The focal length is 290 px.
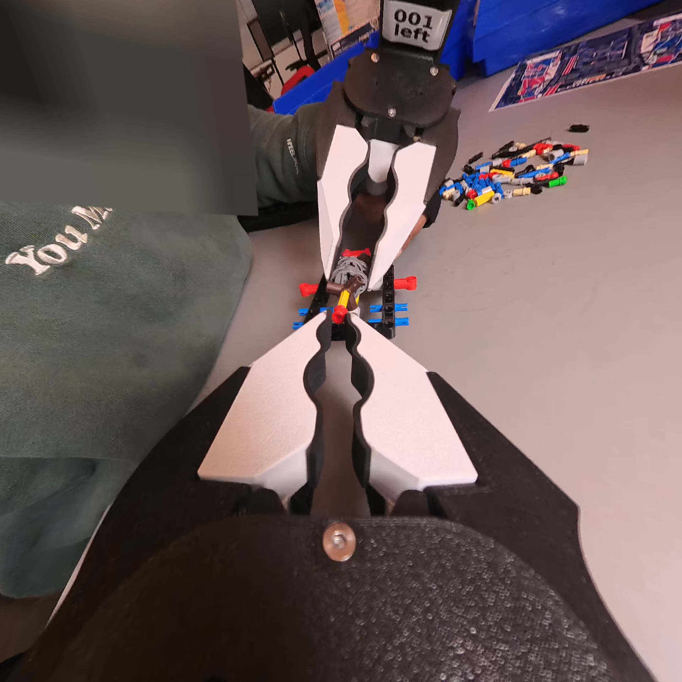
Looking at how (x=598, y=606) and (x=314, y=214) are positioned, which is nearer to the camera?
(x=598, y=606)

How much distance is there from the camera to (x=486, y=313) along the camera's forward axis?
0.623 ft

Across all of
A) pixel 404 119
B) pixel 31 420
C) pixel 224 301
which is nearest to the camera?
pixel 31 420

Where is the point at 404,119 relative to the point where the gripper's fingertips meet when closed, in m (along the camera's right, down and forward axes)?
(0.041, -0.130, 0.034)

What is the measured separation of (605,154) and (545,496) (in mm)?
315

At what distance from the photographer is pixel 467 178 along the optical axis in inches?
11.46

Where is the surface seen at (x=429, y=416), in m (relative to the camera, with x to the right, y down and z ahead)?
(0.024, 0.021, 0.078)

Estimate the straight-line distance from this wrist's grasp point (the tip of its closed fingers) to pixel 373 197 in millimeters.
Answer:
139

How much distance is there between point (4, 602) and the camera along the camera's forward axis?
0.761 ft

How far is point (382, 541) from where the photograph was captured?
0.050 meters

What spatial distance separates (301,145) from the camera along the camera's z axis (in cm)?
30.5

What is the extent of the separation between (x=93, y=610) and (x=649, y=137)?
0.402 m

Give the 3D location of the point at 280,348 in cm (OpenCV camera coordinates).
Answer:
(-2.2, 0.3, 10.5)

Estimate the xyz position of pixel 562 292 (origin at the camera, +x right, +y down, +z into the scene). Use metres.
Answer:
(0.137, -0.030, 0.178)

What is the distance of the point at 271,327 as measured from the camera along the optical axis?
0.274 metres

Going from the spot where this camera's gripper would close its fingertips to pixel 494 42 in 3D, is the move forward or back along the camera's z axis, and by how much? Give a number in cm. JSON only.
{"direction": "forward", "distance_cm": 26.8}

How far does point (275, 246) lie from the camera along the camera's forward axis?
378mm

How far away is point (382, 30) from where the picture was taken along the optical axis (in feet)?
0.595

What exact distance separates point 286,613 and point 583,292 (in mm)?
214

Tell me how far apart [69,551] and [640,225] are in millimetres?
468

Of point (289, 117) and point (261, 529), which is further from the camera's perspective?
point (289, 117)

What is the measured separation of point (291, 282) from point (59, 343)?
0.190 metres

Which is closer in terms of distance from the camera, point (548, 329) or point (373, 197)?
point (548, 329)

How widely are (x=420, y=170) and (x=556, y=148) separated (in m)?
0.174

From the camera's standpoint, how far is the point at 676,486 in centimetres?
11.0

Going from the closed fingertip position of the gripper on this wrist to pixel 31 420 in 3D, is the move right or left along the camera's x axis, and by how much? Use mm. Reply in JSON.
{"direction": "left", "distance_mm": 172}

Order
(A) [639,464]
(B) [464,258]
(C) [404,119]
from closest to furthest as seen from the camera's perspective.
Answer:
(A) [639,464] → (C) [404,119] → (B) [464,258]
